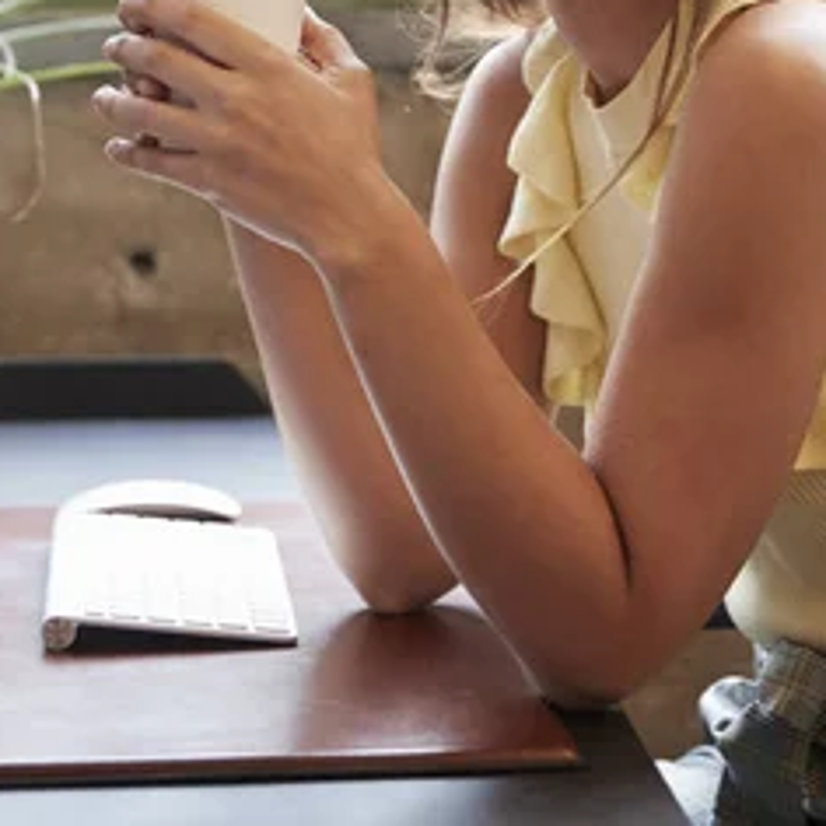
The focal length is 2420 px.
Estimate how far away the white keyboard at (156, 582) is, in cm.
132.0
